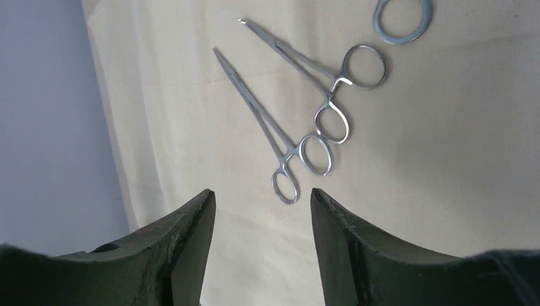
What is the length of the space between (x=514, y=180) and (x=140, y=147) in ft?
1.544

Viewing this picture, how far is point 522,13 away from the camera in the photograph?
0.361 ft

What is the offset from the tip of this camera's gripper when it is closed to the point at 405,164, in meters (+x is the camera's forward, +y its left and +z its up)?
(0.008, -0.082, 0.015)

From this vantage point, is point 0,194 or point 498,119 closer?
point 498,119

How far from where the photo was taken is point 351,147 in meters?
0.180

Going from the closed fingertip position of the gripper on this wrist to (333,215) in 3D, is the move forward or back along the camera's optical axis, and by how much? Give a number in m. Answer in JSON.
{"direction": "back", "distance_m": 0.046}

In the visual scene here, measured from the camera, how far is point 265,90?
22.2 cm

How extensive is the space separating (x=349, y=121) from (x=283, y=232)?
0.124 meters

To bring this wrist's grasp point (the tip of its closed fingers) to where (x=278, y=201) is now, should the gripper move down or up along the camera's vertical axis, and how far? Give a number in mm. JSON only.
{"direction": "down", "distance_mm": 21}

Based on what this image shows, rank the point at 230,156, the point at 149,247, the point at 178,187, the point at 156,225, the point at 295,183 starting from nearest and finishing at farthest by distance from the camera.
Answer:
the point at 149,247
the point at 156,225
the point at 295,183
the point at 230,156
the point at 178,187

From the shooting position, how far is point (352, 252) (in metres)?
0.077

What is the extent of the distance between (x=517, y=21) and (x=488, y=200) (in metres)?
0.080

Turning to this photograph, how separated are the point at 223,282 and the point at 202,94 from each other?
0.244m

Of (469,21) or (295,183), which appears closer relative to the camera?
(469,21)

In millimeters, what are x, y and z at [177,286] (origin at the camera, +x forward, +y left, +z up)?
(84, 29, -40)

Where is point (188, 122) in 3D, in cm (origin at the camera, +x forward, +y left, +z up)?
(32.2, 9.5, 3.8)

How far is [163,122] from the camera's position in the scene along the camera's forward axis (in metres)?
0.371

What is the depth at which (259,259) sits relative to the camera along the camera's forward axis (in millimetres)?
288

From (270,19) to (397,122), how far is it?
0.379 feet

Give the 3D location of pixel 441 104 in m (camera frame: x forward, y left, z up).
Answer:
(0.137, -0.086, 0.025)

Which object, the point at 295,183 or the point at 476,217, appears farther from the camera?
the point at 295,183

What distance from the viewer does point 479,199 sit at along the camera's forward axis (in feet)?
0.445

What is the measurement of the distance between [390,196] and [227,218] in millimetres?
197

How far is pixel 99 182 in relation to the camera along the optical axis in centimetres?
65.9

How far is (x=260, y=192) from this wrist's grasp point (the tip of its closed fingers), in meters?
0.111

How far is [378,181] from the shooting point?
0.172 m

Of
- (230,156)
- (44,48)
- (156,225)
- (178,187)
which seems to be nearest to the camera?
(156,225)
